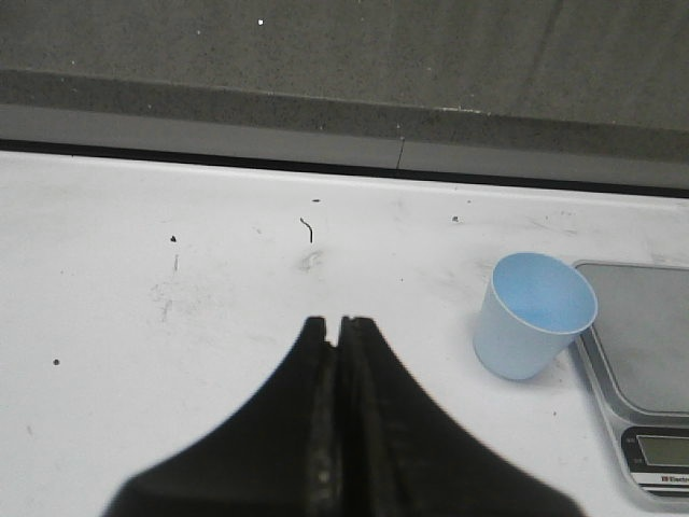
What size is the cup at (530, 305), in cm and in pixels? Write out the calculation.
Real size ≈ 10.2 cm
Opposite edges: (477, 356), (572, 267)
Size in the image = sqrt((572 - 477)^2 + (356 - 267)^2) = 130 px
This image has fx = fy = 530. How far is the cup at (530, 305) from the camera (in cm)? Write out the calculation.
Depth = focal length * real size / size in the image = 530 * 10.2 / 130 = 41.6 cm
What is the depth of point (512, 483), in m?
0.063
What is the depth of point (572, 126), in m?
0.538
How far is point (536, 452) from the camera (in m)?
0.383
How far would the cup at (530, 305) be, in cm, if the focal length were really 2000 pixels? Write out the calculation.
Depth = focal length * real size / size in the image = 2000 * 10.2 / 130 = 156.9 cm
